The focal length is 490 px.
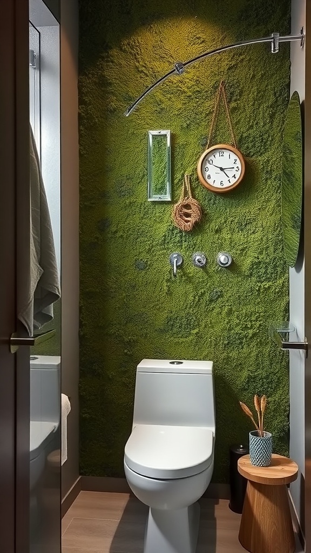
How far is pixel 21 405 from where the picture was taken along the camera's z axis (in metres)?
1.20

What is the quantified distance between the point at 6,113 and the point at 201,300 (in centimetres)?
173

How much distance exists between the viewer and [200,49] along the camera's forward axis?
8.66ft

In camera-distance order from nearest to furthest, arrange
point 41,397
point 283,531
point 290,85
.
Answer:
point 41,397 → point 283,531 → point 290,85

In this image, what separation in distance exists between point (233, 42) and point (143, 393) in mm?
1911

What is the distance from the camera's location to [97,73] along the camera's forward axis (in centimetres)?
273

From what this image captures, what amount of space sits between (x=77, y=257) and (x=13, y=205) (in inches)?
62.7

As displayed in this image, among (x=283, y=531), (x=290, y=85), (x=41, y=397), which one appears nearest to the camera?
(x=41, y=397)

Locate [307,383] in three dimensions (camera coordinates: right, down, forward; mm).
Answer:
(415, 292, 1335)

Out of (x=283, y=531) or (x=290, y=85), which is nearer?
(x=283, y=531)

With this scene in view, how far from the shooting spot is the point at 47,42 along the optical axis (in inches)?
55.7

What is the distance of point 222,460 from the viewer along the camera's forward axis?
104 inches

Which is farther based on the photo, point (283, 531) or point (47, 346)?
point (283, 531)

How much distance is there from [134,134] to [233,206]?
682 millimetres

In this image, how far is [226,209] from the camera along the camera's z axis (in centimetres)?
264

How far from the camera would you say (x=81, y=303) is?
9.10 feet

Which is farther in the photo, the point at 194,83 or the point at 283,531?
the point at 194,83

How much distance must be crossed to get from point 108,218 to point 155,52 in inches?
36.9

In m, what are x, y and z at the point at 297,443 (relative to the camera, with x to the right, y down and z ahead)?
(0.69, 0.81, 2.37)

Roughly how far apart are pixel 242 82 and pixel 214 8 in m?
0.43

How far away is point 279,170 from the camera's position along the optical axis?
102 inches

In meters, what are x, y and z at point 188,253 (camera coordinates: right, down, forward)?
(0.18, -0.13, 2.67)

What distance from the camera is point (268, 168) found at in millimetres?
2596
